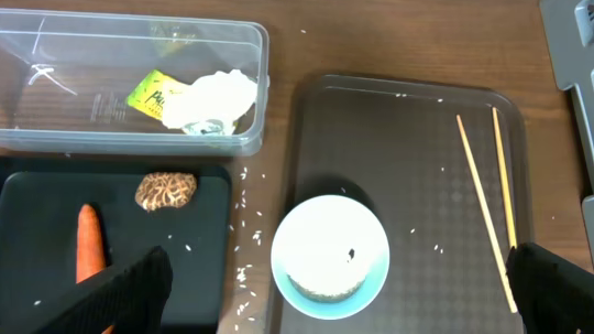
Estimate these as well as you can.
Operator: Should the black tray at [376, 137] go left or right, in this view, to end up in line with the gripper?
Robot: left
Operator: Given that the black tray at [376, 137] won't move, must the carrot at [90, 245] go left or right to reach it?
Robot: right
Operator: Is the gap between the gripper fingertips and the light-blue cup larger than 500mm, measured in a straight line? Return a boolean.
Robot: False
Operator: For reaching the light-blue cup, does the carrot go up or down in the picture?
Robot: down
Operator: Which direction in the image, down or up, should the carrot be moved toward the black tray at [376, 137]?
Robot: up
